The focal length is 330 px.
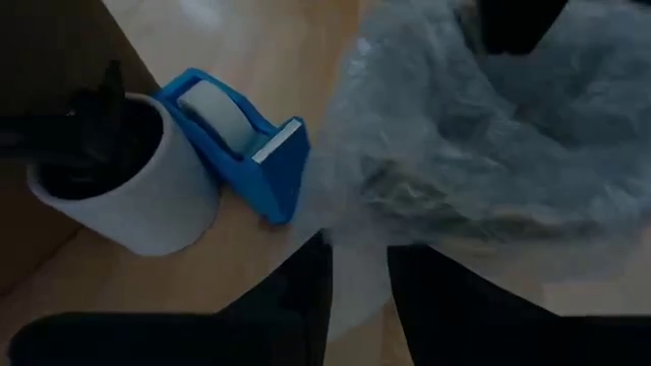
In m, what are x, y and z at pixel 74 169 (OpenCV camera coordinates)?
(-0.127, -0.009, 0.164)

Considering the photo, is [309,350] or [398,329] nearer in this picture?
[309,350]

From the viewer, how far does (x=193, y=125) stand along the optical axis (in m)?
0.204

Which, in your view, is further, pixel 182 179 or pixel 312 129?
pixel 312 129

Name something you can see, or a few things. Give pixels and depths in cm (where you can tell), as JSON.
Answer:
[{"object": "white cup", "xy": [127, 189], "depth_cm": 16.3}, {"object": "bubble wrap", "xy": [355, 267]}, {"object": "blue tape dispenser", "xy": [249, 154]}]

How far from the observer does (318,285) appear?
70 mm

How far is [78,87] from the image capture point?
18.7cm

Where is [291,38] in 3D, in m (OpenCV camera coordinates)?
(-0.036, -0.147, 0.325)

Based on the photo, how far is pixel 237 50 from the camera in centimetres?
32.4

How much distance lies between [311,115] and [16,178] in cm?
19.0

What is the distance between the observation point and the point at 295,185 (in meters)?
0.201

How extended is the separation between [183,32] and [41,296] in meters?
0.277

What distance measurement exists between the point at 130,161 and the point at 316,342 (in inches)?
5.89

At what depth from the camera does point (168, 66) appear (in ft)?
1.055

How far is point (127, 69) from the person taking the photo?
0.207 meters

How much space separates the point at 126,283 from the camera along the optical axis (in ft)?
0.687

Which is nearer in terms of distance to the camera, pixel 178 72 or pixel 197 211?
pixel 197 211

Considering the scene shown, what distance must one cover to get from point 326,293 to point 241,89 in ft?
0.827
